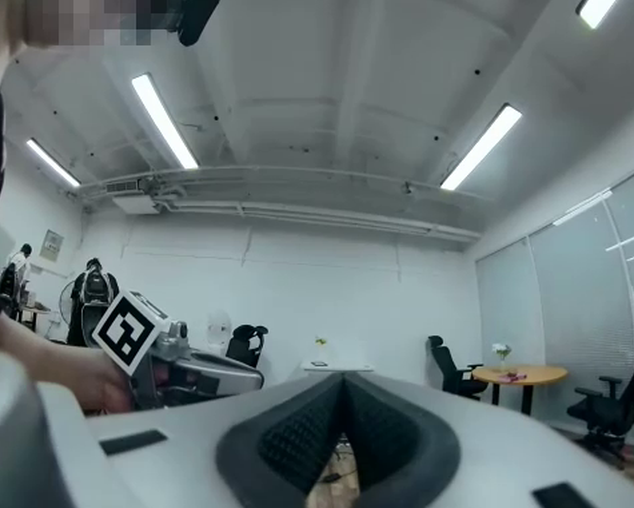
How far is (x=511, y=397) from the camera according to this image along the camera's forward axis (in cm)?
149.2

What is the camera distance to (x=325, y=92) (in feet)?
6.955

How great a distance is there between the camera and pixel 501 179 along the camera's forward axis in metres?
2.302

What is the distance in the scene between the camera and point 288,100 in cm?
225.6

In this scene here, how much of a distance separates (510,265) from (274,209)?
3.412 m

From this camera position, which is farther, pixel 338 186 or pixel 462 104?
pixel 338 186

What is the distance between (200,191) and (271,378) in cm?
312.5

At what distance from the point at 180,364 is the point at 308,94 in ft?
9.380

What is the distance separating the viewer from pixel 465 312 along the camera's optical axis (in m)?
2.708

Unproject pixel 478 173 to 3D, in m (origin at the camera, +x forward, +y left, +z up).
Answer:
(2.530, -2.533, 1.369)

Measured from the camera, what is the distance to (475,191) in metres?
2.718

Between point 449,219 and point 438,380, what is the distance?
2.805 m

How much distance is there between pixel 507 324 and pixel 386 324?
1767 millimetres

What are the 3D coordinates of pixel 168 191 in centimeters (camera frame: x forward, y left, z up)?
(289.3, 239.3, 101.9)

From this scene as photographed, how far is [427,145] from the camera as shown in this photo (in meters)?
2.499

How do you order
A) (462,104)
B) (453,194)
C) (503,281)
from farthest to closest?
1. (453,194)
2. (503,281)
3. (462,104)

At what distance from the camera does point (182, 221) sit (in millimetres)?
3306

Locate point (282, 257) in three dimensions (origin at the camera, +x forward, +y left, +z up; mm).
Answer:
(3064, 528, -47)

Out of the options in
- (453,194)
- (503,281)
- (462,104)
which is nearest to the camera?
(462,104)

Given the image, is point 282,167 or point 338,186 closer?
point 282,167

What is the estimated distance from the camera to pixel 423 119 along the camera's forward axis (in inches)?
85.43

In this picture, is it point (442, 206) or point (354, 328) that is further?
point (442, 206)

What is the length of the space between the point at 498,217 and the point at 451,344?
2.153m
